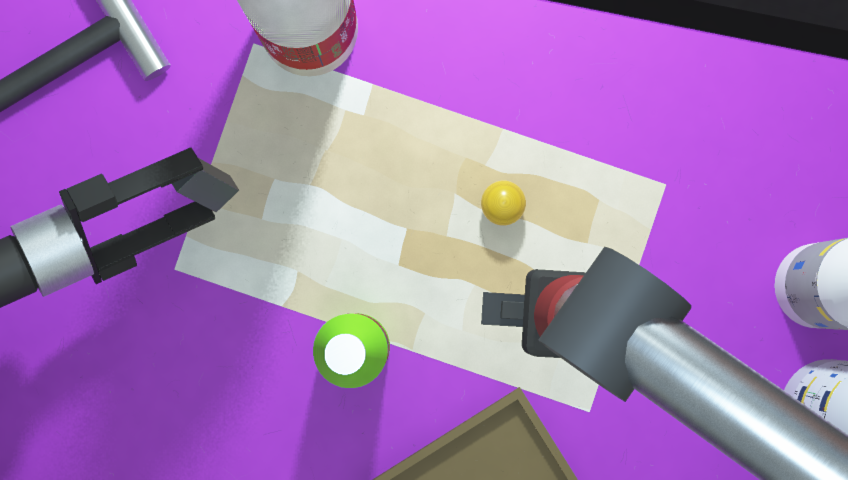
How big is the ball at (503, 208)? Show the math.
Real span ~ 3.9 cm
Opposite edges: (503, 181), (503, 225)
Span in pixels = 225 - 181 = 44 px
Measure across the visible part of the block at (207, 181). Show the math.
Real span ~ 3.3 cm
Opposite edges: (197, 202), (215, 168)
Span in pixels = sqrt((215 - 197)**2 + (202 - 168)**2) = 38 px
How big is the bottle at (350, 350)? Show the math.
Real span ~ 6.1 cm
Opposite edges: (313, 350), (389, 350)
Span in pixels = 389 - 313 = 76 px
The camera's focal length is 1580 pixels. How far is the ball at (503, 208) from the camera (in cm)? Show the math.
Depth = focal length * real span / span in pixels = 1580 * 3.9 / 44 = 140.0 cm
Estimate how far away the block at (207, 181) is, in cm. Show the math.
Depth = focal length * real span / span in pixels = 1580 * 3.3 / 38 = 137.2 cm
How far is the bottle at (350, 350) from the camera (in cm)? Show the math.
Depth = focal length * real span / span in pixels = 1580 * 6.1 / 76 = 126.8 cm
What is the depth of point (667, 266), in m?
1.413
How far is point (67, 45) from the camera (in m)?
1.394
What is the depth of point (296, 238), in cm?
141.2
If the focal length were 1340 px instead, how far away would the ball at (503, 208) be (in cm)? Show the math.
Depth = focal length * real span / span in pixels = 1340 * 3.9 / 44 = 118.8 cm
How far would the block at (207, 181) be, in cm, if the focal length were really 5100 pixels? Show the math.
Depth = focal length * real span / span in pixels = 5100 * 3.3 / 38 = 442.9 cm
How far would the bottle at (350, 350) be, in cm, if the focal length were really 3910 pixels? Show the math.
Depth = focal length * real span / span in pixels = 3910 * 6.1 / 76 = 313.8 cm
